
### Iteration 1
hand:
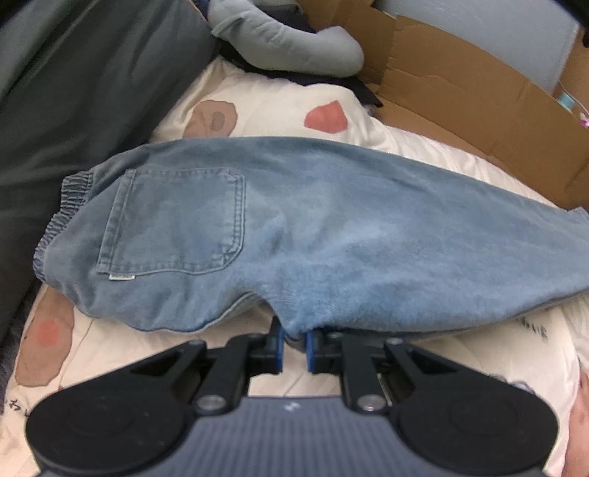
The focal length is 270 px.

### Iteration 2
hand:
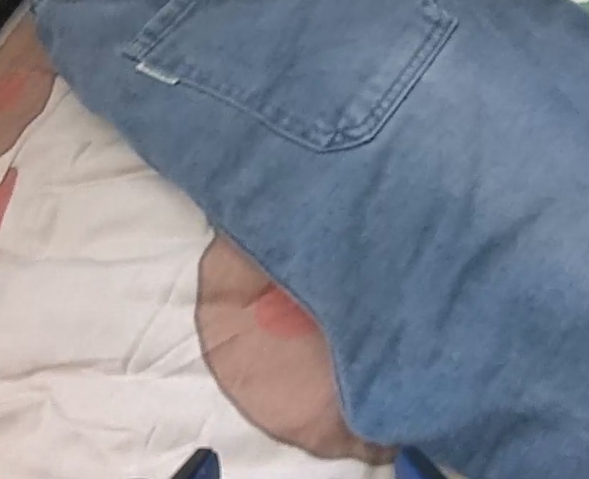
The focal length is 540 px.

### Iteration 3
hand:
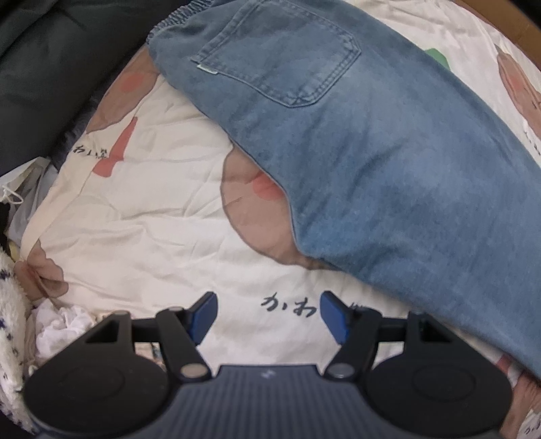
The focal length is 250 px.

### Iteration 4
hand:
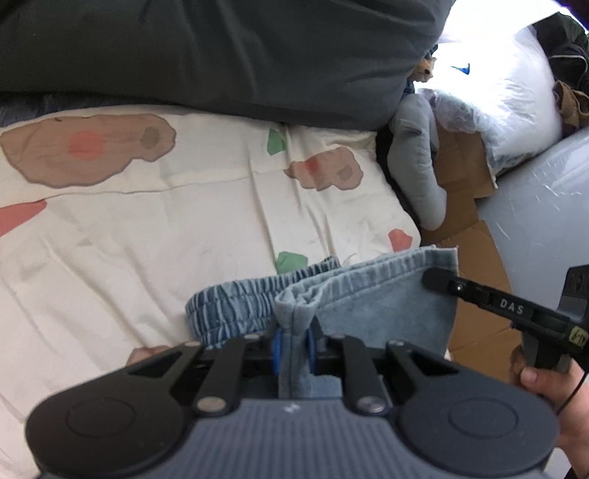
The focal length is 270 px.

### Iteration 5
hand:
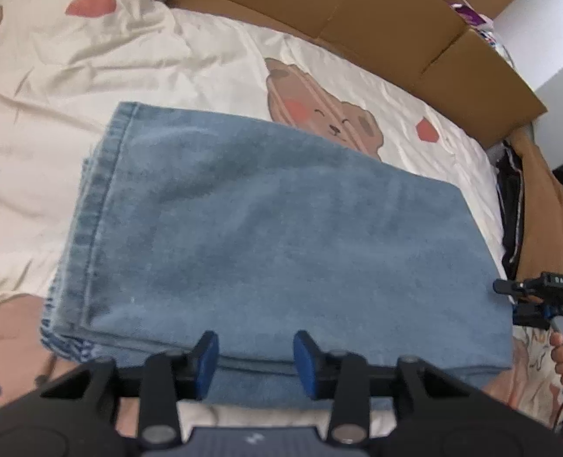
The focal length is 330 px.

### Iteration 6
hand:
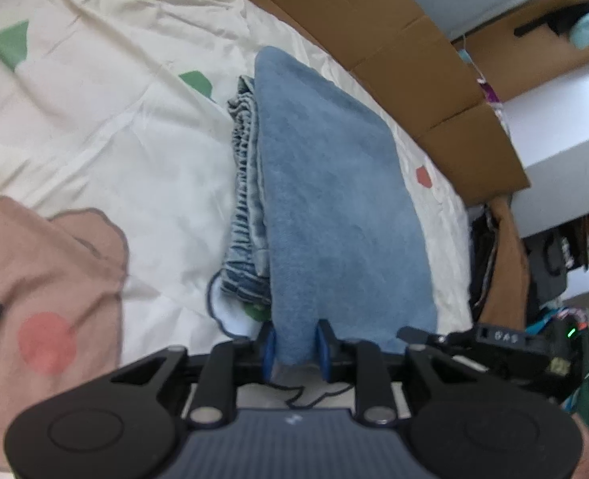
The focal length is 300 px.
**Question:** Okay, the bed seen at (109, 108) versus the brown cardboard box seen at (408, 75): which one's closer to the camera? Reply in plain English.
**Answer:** That's the bed.

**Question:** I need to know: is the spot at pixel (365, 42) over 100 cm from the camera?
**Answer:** No

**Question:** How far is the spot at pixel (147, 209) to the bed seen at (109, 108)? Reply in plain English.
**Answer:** Looks like 8.5 cm.

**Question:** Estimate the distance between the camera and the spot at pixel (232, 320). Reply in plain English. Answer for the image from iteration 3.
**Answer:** Close to 21.2 cm.

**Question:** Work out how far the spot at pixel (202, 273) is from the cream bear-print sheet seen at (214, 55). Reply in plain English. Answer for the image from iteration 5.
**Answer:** 28.7 cm

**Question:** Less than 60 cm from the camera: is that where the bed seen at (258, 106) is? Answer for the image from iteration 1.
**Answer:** Yes

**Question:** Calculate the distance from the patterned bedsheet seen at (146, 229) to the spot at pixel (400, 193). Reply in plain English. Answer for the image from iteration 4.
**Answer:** Best guess: 46.1 cm.

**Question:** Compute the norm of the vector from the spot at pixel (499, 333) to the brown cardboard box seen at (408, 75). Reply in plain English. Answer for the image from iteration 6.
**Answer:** About 49.8 cm apart.

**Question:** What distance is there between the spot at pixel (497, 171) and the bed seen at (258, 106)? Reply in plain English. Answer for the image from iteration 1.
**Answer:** Roughly 44.5 cm.

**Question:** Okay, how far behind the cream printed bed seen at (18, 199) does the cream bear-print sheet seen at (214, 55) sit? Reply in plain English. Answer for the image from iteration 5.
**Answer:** About 15.9 cm.

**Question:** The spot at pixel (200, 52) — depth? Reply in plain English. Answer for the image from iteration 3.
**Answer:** Close to 22.0 cm.

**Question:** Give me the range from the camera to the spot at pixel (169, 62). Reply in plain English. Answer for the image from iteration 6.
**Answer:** Maybe 20.7 cm.

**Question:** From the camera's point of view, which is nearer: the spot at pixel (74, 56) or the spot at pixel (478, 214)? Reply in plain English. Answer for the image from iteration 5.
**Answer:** Pretty sure it's the spot at pixel (74, 56).

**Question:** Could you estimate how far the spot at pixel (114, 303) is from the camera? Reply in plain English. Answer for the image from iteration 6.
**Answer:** About 13.5 cm.

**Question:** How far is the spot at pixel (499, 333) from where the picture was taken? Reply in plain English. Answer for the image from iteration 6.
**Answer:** I'd say 16.6 cm.

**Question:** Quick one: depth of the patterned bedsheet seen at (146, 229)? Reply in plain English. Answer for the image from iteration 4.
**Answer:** Approximately 20.6 cm.

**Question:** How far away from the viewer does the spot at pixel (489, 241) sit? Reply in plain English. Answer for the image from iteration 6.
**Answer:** Somewhere near 49.2 cm.

